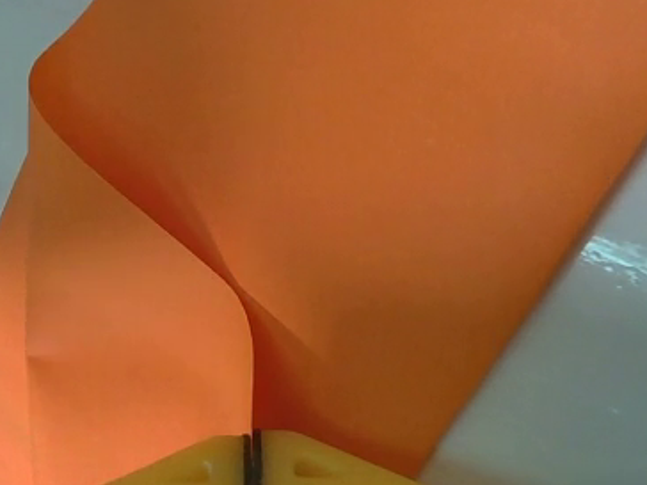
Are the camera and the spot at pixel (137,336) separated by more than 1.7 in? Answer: yep
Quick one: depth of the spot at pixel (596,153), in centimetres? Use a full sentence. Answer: The spot at pixel (596,153) sits 7.9 cm from the camera.
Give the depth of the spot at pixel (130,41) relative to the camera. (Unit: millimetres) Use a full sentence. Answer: The distance from the camera to the spot at pixel (130,41) is 116 mm.
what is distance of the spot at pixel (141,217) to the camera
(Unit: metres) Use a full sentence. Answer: The z-distance from the camera to the spot at pixel (141,217) is 0.109 m.
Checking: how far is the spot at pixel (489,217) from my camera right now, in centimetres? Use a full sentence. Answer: Seen from the camera, the spot at pixel (489,217) lies at a depth of 8.4 cm.
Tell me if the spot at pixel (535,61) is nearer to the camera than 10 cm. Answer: yep
